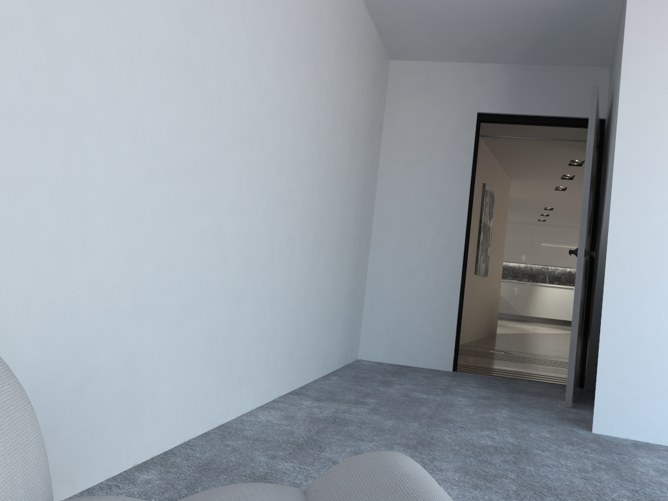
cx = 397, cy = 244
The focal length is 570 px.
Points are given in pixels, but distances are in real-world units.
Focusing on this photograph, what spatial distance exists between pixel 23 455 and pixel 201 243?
144cm

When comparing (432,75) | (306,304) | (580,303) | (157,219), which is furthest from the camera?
(432,75)

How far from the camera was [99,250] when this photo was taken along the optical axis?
154 centimetres

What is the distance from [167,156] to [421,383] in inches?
98.3

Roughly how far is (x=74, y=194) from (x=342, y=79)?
2351mm

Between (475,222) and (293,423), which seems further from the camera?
(475,222)

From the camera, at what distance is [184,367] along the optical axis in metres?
2.03

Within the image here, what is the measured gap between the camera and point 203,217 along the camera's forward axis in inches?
81.3

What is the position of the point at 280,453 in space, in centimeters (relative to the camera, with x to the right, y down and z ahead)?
(-42, 75, 206)

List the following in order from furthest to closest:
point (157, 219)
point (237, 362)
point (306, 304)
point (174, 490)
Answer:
point (306, 304) > point (237, 362) > point (157, 219) > point (174, 490)

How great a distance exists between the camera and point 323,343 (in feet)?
12.0

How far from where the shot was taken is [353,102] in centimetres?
385

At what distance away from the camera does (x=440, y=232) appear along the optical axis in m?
4.63

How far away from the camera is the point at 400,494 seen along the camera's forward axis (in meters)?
0.69

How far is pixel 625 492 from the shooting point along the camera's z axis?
2034 millimetres

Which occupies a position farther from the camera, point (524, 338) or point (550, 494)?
point (524, 338)

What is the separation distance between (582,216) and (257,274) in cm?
209

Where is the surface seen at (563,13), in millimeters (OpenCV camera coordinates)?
(1081, -1502, 3726)

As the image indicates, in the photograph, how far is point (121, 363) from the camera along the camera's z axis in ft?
5.51

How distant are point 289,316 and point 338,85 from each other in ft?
4.72

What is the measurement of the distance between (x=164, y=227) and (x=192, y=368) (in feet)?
1.85

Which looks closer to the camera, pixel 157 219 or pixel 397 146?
pixel 157 219

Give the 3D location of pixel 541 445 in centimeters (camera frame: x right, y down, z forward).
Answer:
(64, 89, 255)
